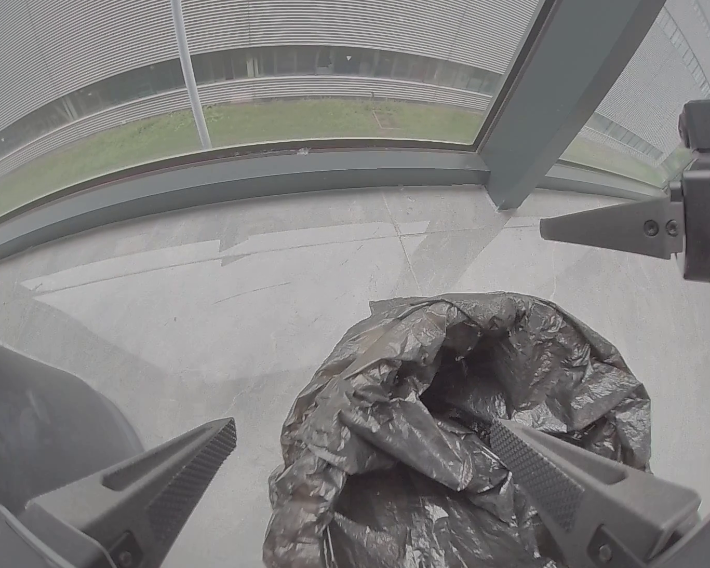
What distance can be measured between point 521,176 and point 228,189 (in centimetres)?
53.5

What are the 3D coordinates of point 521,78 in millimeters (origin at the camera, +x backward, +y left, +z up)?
(-369, -299, 379)

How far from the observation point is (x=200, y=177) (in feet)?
1.32

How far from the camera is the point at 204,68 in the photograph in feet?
1.02

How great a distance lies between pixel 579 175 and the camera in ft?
2.13

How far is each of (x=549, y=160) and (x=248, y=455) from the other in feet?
2.17

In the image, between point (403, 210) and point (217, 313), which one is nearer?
point (217, 313)

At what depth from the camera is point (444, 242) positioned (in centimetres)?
46.7

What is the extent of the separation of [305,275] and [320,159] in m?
0.22

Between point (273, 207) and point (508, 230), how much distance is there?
0.47 metres

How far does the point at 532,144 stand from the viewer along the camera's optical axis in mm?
399

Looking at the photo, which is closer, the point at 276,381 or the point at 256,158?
the point at 276,381

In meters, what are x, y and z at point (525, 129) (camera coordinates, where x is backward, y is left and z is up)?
(-0.401, -0.310, 0.287)

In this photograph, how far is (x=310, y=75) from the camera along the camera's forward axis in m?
0.38

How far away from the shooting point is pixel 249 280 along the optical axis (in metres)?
0.38

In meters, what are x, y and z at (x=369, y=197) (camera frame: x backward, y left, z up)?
(-0.490, -0.026, 0.161)

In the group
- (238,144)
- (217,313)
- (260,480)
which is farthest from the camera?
(238,144)

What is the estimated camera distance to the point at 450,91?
17.45 inches

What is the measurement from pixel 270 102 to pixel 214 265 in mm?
287

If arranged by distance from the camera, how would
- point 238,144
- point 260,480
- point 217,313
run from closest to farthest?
1. point 260,480
2. point 217,313
3. point 238,144

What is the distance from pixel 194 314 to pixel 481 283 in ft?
1.49

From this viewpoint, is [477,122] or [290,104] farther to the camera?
[477,122]

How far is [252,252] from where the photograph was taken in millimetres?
397
